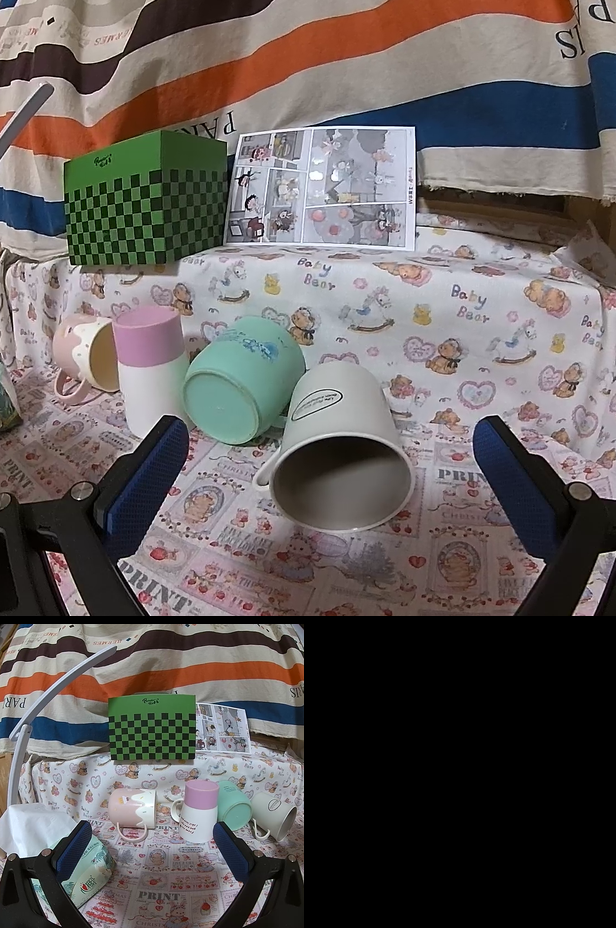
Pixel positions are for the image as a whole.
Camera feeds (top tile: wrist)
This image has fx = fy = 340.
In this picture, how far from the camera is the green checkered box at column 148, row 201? 0.295 meters
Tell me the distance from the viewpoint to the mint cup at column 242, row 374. 0.247 meters
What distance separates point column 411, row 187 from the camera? 0.360 meters
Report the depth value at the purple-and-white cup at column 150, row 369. 0.259 meters
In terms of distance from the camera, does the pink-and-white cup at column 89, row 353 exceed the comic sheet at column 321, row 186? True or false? false
